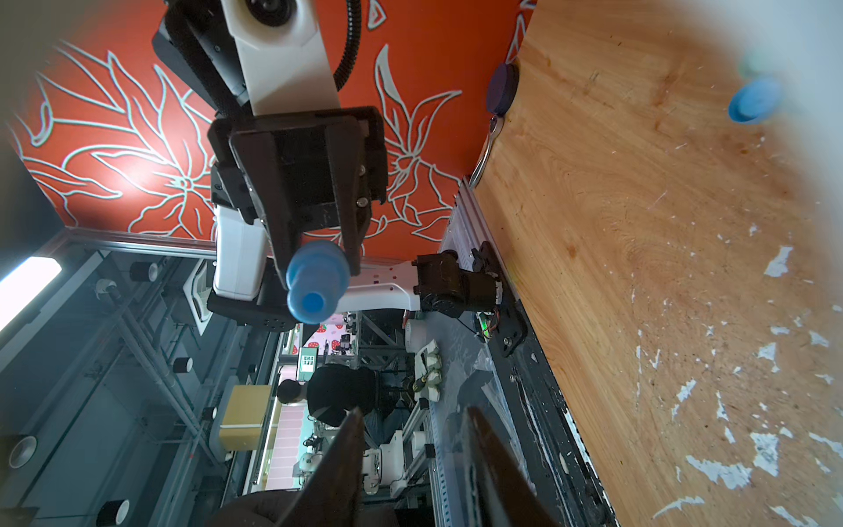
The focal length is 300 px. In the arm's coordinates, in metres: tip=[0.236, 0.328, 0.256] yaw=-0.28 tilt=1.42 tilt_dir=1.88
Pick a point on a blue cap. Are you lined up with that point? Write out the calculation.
Blue cap: pixel (756, 101)
Going straight down, the gripper lands: right of the image
Gap right in the image ≈ 0.040 m (measured parallel to the ground, though from here the point appears left of the landing spot)
Gap up in the image ≈ 0.188 m
Image right, in the arm's axes = (cos(yaw), sin(yaw)) = (cos(-0.28), sin(-0.28)) = (0.961, -0.276)
Image up, in the arm's axes = (-sin(yaw), cos(yaw)) = (0.276, 0.961)
Move = gap right × image right + gap up × image up = 0.040 × (0.961, -0.276) + 0.188 × (0.276, 0.961) = (0.090, 0.170) m
New position = tip + move = (0.236, 0.328) + (0.090, 0.170) = (0.326, 0.498) m
Length of the move = √(0.090² + 0.170²) = 0.192 m
Lined up (within 0.02 m)? 0.192 ≥ 0.02, so no
